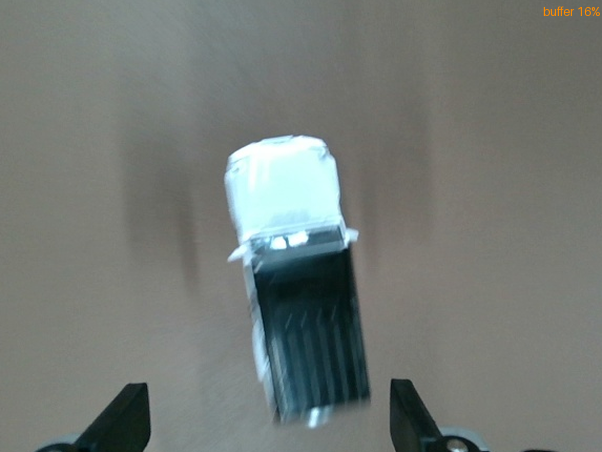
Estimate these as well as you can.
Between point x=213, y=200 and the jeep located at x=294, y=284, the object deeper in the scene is point x=213, y=200.
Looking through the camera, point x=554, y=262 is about 23 centimetres away.
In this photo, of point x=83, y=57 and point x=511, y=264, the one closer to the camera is point x=83, y=57.
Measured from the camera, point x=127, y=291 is 21 centimetres away.
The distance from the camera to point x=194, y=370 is 21 centimetres.
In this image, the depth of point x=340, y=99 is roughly 21 centimetres.
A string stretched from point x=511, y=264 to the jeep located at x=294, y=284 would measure 15 centimetres.
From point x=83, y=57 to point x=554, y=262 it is 27 centimetres.
